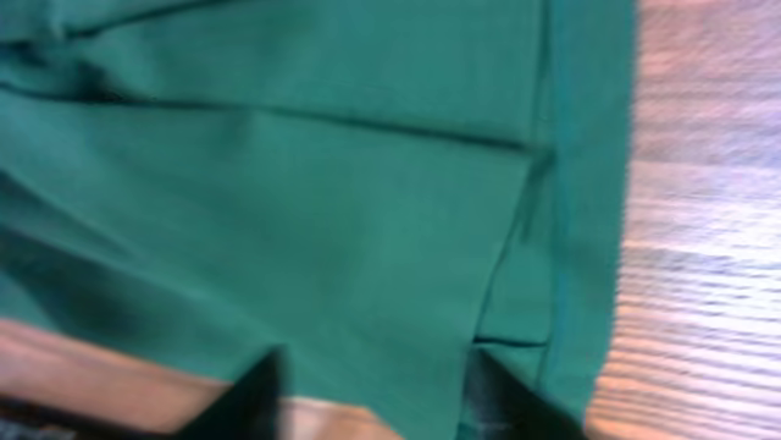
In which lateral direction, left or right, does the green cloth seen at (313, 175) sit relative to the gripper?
Left.
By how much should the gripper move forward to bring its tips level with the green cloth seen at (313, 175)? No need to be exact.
9 centimeters.
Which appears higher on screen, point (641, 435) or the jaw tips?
The jaw tips.
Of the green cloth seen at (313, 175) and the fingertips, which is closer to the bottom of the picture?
The fingertips.
